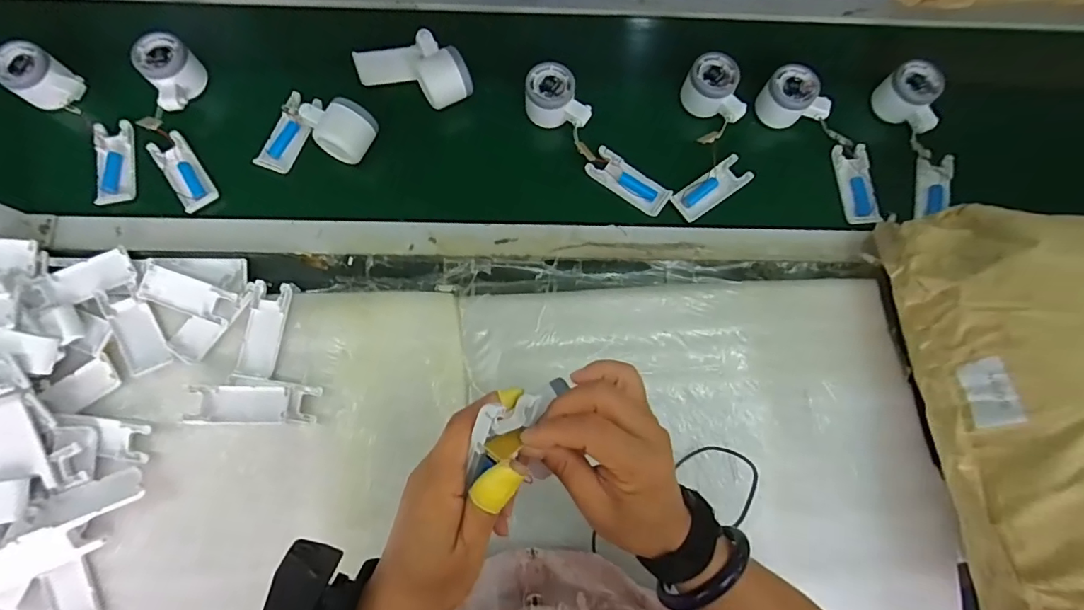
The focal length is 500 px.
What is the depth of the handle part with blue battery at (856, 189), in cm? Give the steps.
Edge pixels: (842, 145), (860, 224)
Physical size ≈ 10.1 cm
Size in pixels = √((860 - 842)² + (224 - 145)²) = 81 px
Distance from the camera = focal length · physical size / size in pixels = 500 · 10.1 / 81 = 62.3 cm
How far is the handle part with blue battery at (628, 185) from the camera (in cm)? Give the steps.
Edge pixels: (589, 162), (661, 211)
Physical size ≈ 10.6 cm
Size in pixels = √((661 - 589)² + (211 - 162)²) = 87 px
Distance from the camera = focal length · physical size / size in pixels = 500 · 10.6 / 87 = 60.9 cm
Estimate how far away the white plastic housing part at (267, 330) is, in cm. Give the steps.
Edge pixels: (281, 284), (257, 377)
Physical size ≈ 10.5 cm
Size in pixels = √((281 - 257)² + (377 - 284)²) = 96 px
Distance from the camera = focal length · physical size / size in pixels = 500 · 10.5 / 96 = 54.7 cm
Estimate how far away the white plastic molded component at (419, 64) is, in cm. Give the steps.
Edge pixels: (362, 84), (458, 51)
Physical size ≈ 12.5 cm
Size in pixels = √((458 - 362)² + (84 - 51)²) = 102 px
Distance from the camera = focal length · physical size / size in pixels = 500 · 12.5 / 102 = 61.3 cm
